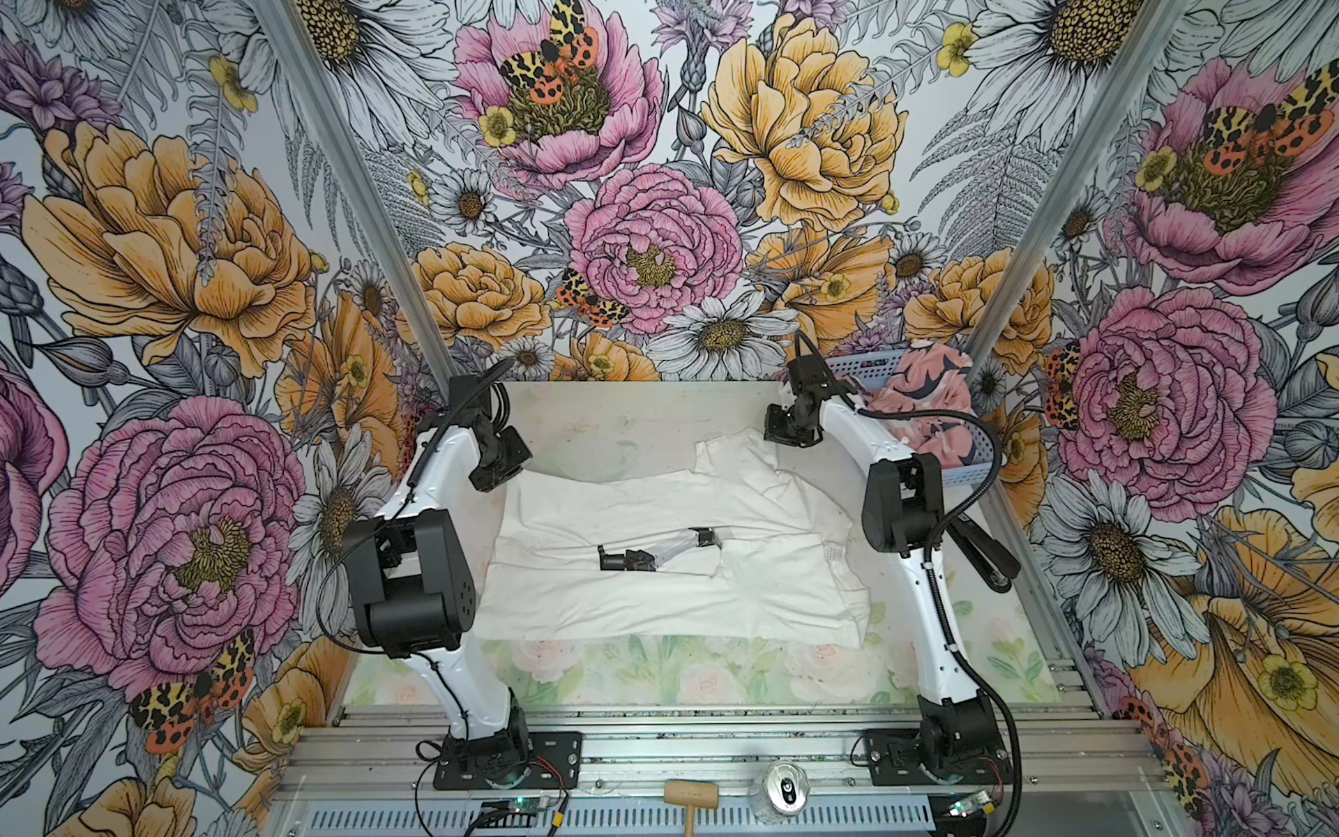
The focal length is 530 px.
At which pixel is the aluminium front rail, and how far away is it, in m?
(340, 758), 0.777 m
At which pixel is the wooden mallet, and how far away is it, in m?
(697, 789), 0.716 m
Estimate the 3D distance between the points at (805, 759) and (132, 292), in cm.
99.2
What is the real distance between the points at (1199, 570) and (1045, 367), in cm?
42.0
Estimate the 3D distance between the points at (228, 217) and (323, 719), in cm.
73.7
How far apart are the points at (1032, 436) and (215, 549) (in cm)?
130.1
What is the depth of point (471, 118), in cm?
83.7
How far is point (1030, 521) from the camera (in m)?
1.03
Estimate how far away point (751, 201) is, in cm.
94.8
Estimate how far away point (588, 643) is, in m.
0.86
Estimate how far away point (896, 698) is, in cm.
81.5
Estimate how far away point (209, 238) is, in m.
0.63
